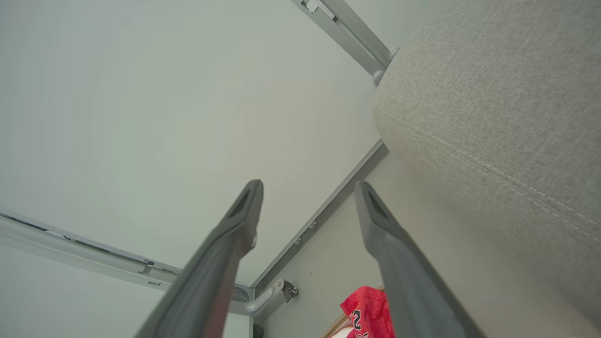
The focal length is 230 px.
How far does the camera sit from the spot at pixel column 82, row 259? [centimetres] 68.9 centimetres from the camera.
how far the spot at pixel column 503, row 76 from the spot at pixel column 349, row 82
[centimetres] I get 50.4 centimetres.
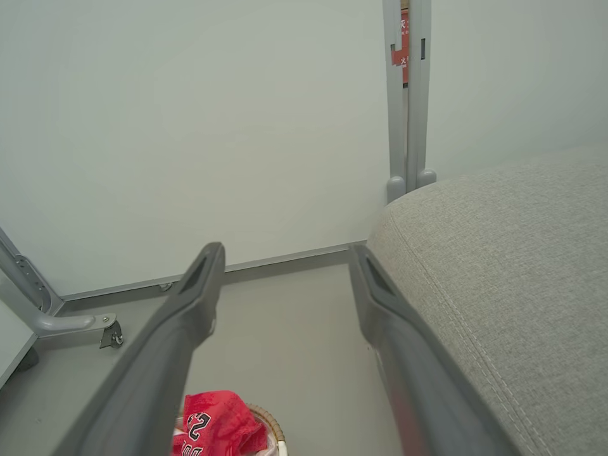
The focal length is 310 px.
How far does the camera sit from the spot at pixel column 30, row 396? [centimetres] 65.3 centimetres from the camera.
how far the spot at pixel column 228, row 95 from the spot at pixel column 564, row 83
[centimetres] I get 66.6 centimetres.
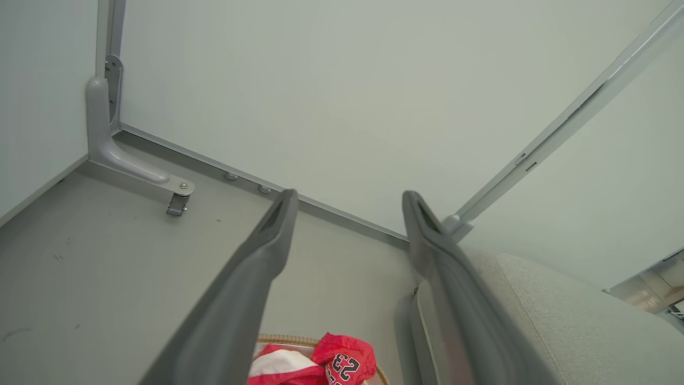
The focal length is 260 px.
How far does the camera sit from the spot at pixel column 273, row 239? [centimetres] 8.6 centimetres from the camera.
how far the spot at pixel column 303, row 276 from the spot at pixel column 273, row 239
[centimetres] I get 63.8 centimetres.
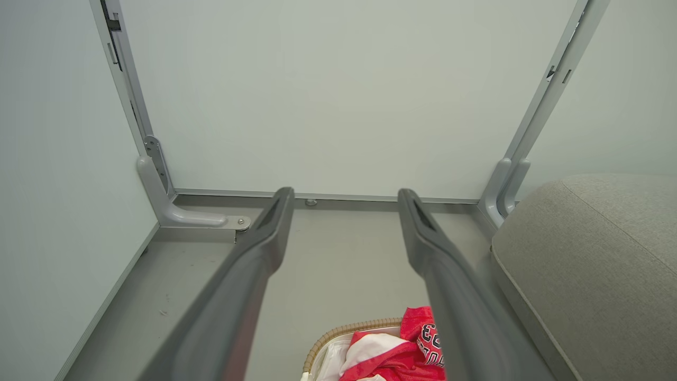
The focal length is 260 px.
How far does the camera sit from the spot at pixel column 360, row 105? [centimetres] 63.9 centimetres from the camera.
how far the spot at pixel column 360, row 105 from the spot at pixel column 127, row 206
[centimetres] I get 56.5 centimetres.
